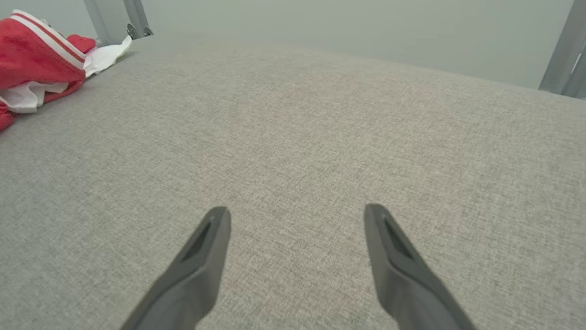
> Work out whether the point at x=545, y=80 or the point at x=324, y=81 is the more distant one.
The point at x=545, y=80
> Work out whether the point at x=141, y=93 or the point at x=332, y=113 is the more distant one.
The point at x=141, y=93
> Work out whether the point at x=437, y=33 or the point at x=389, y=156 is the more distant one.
The point at x=437, y=33
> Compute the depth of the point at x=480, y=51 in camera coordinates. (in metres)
Approx. 0.579 m
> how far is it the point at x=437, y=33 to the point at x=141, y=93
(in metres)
Approx. 0.506 m
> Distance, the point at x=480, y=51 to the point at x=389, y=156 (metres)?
Approx. 0.474 m
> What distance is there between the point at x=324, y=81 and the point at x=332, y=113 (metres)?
Approx. 0.065 m
